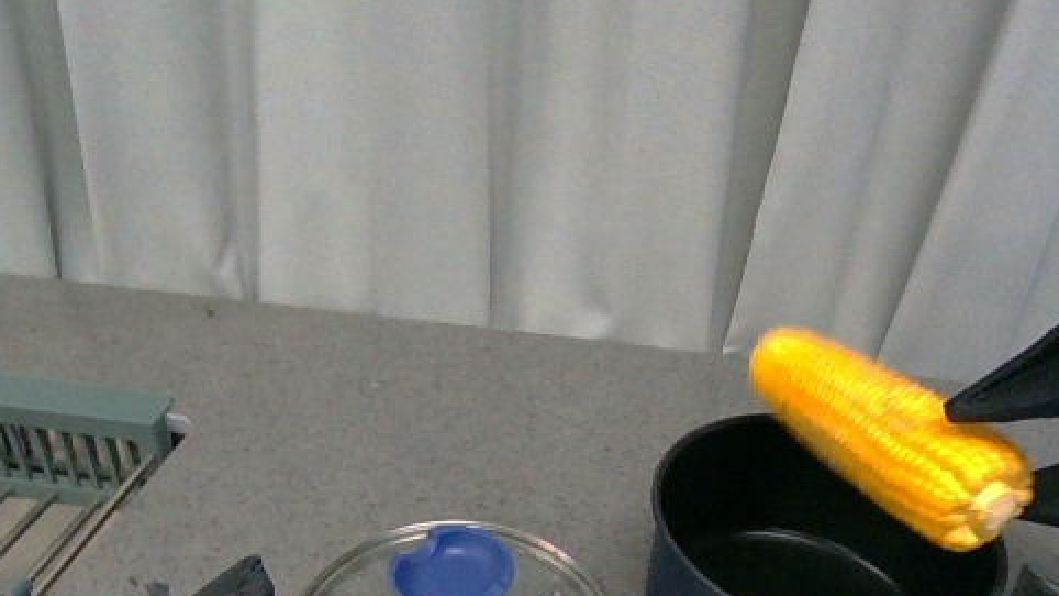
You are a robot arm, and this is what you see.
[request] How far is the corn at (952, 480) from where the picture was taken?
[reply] About 12.5 inches.
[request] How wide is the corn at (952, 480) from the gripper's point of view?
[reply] My estimate is 1.9 inches.
